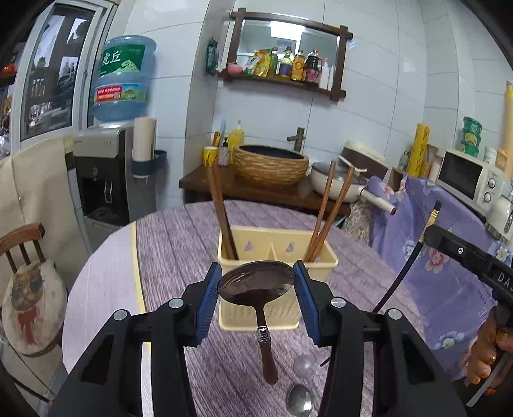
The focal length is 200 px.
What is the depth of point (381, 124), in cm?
102.1
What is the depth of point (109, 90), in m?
0.471
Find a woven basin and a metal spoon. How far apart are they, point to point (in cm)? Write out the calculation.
Woven basin: pixel (268, 165), depth ~ 79.8 cm
Metal spoon: pixel (253, 284), depth ~ 10.7 cm
Difference in the image plane ~ 25.0 cm
Depth difference = 79.8 - 10.7 = 69.1 cm
Distance = sqrt(difference in the image plane**2 + depth difference**2) = sqrt(25.0**2 + 69.1**2) = 73.5 cm
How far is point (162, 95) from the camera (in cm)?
69.6
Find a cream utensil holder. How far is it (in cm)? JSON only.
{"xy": [255, 243], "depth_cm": 26.9}
